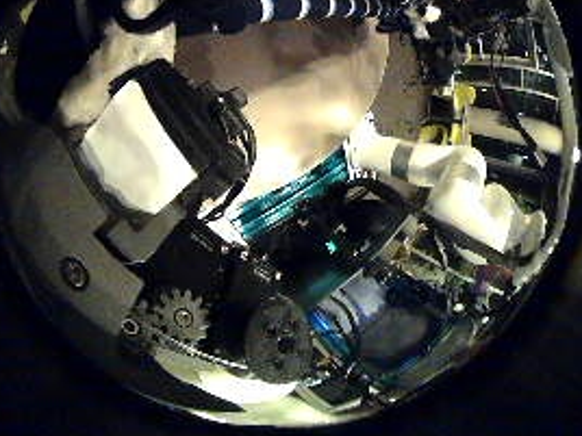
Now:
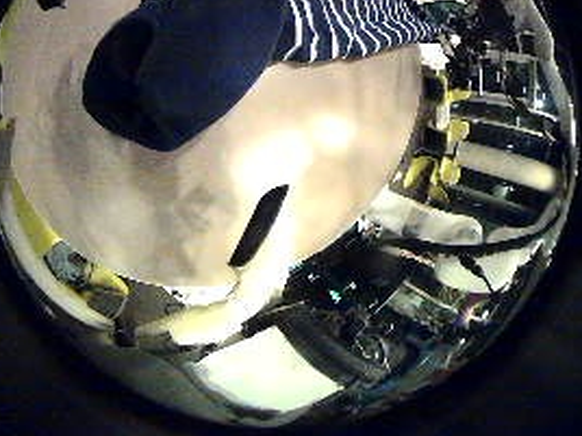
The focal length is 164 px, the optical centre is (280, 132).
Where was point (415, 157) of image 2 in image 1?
[423, 126]
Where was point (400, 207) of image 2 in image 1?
[385, 145]
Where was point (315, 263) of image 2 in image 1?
[306, 210]
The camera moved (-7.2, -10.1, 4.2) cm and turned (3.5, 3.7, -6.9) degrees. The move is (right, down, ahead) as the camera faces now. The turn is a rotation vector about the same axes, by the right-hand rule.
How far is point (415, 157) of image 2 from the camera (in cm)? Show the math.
In image 1: (423, 126)
Lens distortion: too large to triangulate
Estimated depth ≈ 219.4 cm
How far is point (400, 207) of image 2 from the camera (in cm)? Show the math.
In image 1: (385, 145)
Lens distortion: too large to triangulate
Estimated depth ≈ 32.1 cm
